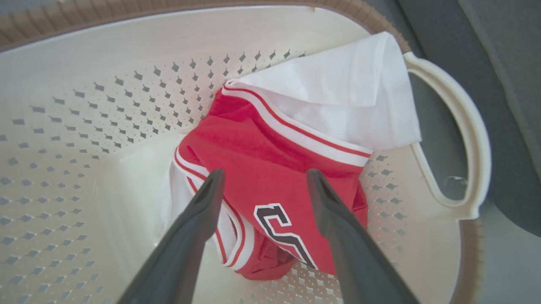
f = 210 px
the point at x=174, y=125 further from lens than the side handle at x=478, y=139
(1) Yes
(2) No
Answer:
1
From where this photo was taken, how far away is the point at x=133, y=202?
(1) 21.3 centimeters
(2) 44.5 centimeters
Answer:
1
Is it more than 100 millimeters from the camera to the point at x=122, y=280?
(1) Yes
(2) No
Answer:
1
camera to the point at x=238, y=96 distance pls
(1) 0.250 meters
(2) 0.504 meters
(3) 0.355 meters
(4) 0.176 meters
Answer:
4
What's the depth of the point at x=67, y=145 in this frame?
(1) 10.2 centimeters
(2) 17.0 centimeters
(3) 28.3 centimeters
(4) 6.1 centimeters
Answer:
2
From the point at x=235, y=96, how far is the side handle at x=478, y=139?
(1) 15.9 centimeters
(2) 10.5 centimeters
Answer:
1
